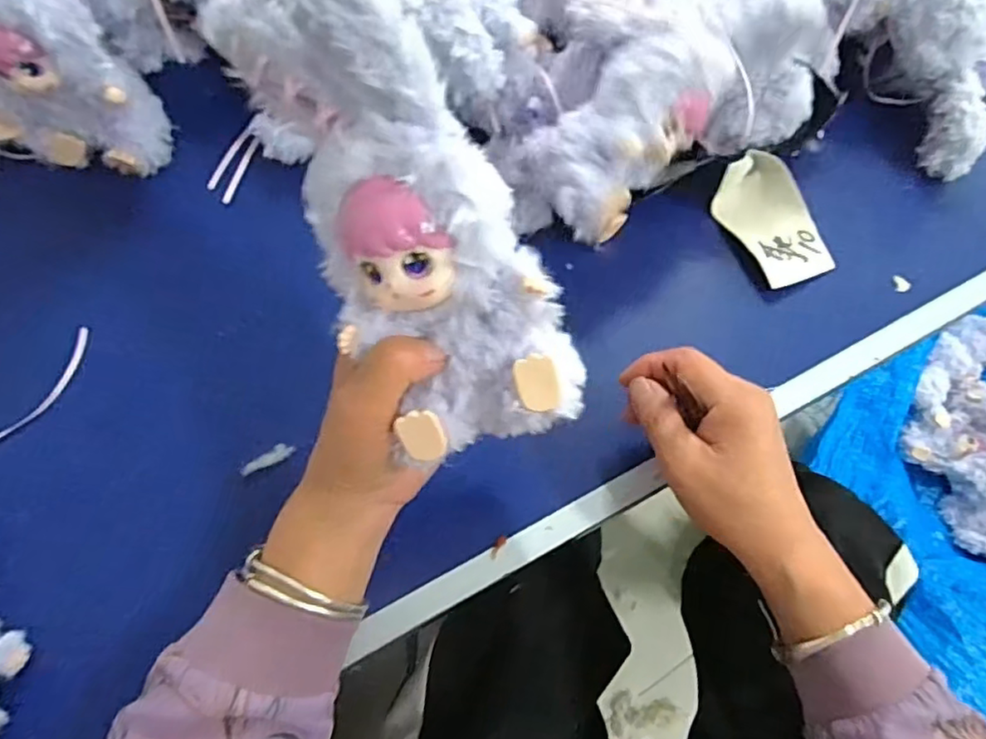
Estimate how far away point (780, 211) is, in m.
0.462
